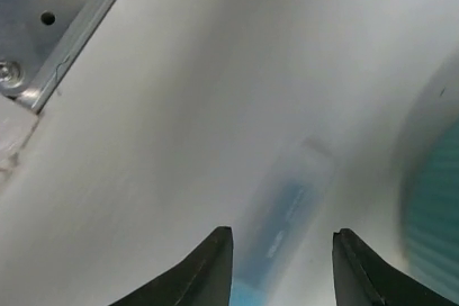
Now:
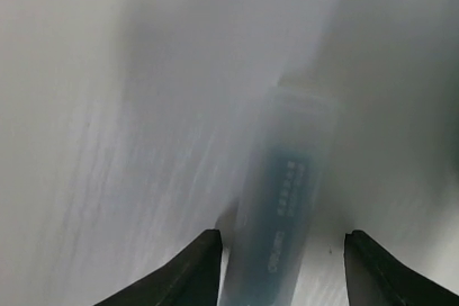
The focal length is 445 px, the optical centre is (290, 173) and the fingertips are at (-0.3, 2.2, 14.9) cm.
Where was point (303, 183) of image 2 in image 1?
[305, 202]
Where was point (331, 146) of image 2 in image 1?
[327, 182]
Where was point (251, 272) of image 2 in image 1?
[251, 258]
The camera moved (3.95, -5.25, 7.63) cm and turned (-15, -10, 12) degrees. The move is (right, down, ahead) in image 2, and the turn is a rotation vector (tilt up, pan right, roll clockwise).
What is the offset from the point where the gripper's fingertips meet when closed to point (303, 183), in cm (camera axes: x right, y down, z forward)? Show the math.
In image 1: (305, 202)
Lens distortion: small
Without the rotation = (305, 202) rotated by (15, 10, -12) degrees = (378, 72)
Parallax in y = 72 - 183 = -111 px
Pixels from centre = 72 - 173 = -101 px
Depth = (focal length * move down - pixels from centre * move ahead) / parallax = (445 * (-5.25) - (-101) * 7.63) / (-111) = (-2336.25 - (-770.63)) / (-111) = -1565.62 / (-111) = 14.1 cm
Right of the camera = (x - centre x) * depth / focal length = (303 - 290) * 14.1 / 445 = 0.4 cm
Down from the camera = (y - centre y) * depth / focal length = (183 - 173) * 14.1 / 445 = 0.3 cm
Offset = (right, down, depth) - fingertips = (0.4, 0.3, 14.1) - (-0.3, 2.2, 14.9) = (0.7, -1.9, -0.8) cm
Between the fingers? maybe
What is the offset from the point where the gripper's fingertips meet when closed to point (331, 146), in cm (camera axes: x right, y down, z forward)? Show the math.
In image 1: (327, 182)
Lens distortion: small
Without the rotation = (327, 182) rotated by (15, 10, -12) degrees = (398, 45)
Parallax in y = 45 - 146 = -101 px
Pixels from centre = 45 - 173 = -128 px
Depth = (focal length * move down - pixels from centre * move ahead) / parallax = (445 * (-5.25) - (-128) * 7.63) / (-101) = (-2336.25 - (-976.64)) / (-101) = -1359.61 / (-101) = 13.5 cm
Right of the camera = (x - centre x) * depth / focal length = (331 - 290) * 13.5 / 445 = 1.2 cm
Down from the camera = (y - centre y) * depth / focal length = (146 - 173) * 13.5 / 445 = -0.8 cm
Offset = (right, down, depth) - fingertips = (1.2, -0.8, 13.5) - (-0.3, 2.2, 14.9) = (1.5, -3.0, -1.4) cm
Between the fingers? no
